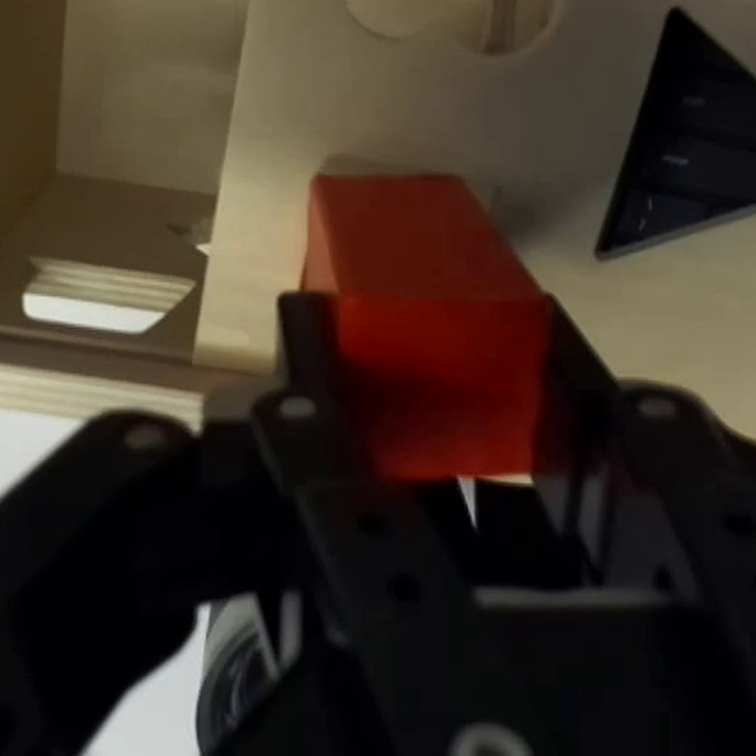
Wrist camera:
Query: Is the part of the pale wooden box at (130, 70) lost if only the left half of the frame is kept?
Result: No
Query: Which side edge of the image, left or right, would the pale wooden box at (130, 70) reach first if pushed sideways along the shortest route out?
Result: Left
